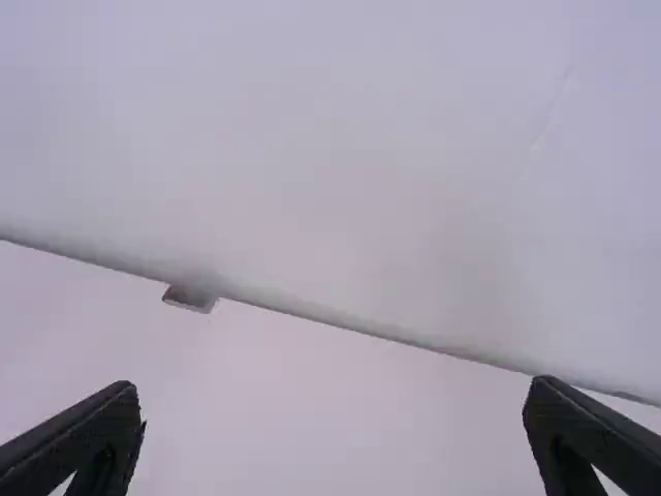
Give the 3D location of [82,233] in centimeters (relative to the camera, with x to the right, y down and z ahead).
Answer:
(-33.8, -2.7, 54.4)

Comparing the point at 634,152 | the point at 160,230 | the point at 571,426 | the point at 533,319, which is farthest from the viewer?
the point at 160,230

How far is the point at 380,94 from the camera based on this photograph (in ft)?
1.152

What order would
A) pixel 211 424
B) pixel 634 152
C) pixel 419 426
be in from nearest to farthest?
pixel 634 152
pixel 211 424
pixel 419 426

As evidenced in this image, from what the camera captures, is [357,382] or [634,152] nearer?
[634,152]

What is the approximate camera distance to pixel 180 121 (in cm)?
40.9

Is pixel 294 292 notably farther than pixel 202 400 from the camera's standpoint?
Yes

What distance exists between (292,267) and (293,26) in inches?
10.39

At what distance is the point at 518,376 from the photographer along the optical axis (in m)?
0.504

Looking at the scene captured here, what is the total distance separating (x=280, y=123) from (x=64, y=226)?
0.362 meters

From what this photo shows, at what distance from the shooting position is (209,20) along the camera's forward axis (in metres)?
0.343

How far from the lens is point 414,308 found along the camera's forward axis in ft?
1.633

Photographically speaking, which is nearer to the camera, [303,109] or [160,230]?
[303,109]

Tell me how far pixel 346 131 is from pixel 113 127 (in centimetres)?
25.5

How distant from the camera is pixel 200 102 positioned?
0.392 m

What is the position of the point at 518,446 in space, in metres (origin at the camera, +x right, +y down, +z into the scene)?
(0.204, 0.212, 0.437)

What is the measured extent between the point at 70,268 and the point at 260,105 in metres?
0.351

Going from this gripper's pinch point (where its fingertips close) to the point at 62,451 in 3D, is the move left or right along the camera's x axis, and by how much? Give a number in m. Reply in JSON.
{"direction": "left", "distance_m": 0.047}

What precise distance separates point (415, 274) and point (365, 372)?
130mm

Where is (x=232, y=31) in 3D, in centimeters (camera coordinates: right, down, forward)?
(-8.5, -19.0, 34.5)

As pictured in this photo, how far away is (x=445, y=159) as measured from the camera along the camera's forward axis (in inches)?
14.74

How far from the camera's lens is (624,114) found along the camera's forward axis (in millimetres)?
321

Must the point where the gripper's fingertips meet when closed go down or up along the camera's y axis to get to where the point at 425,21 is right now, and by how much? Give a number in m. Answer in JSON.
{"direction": "up", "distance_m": 0.214}

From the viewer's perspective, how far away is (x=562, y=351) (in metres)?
0.490

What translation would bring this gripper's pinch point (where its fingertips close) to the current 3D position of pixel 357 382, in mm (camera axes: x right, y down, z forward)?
(29, 115, 372)

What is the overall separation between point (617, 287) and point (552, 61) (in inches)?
9.85

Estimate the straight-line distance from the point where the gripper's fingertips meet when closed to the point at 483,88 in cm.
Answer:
31.6
